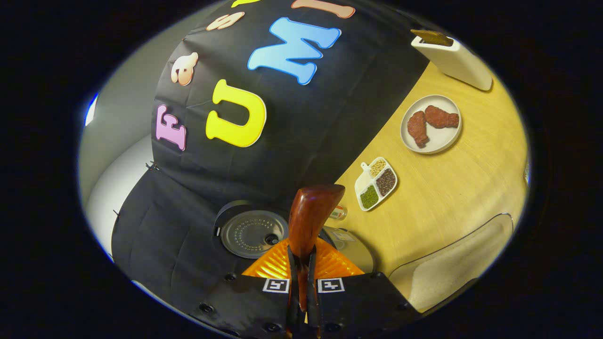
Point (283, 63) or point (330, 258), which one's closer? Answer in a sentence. Of the two, point (330, 258) and point (283, 63), the one nearest the camera is point (330, 258).
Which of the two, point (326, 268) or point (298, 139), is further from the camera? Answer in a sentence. Out of point (326, 268) and point (298, 139), the one further from the camera is point (298, 139).
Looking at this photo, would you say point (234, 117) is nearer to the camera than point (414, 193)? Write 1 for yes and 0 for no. 0
